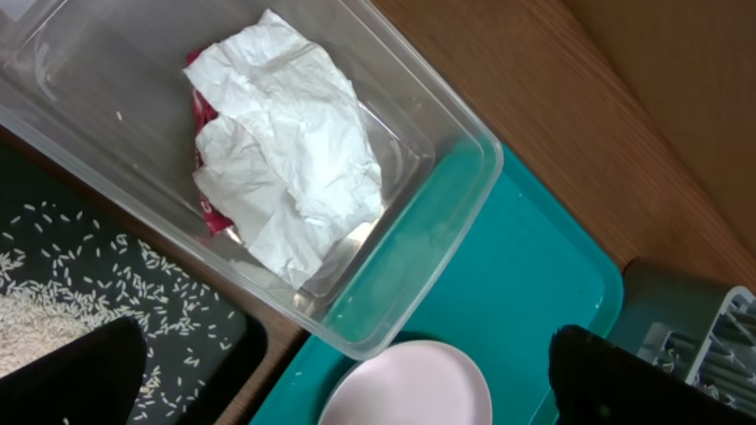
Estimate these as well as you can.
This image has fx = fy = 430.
**Does the white napkin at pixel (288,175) lie on the left-hand or right-hand side of the gripper?
a) right b) left**
b)

**The pale pink plate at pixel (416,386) on the left side of the tool?
a) No b) Yes**
a)

